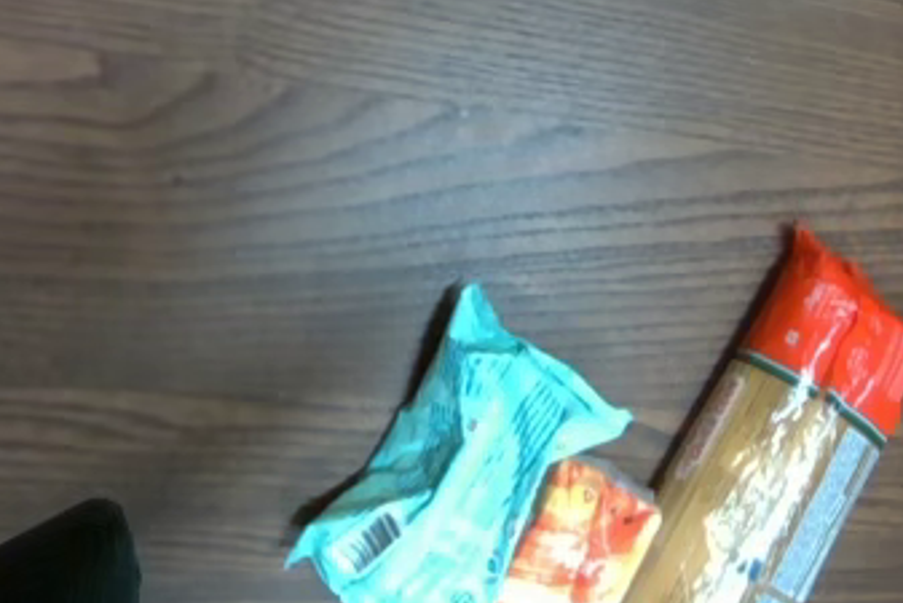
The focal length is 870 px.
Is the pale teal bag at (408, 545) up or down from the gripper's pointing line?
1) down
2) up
1)
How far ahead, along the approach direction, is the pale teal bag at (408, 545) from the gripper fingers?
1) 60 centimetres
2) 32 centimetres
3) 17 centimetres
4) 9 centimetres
3)
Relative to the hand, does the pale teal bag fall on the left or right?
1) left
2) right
1)
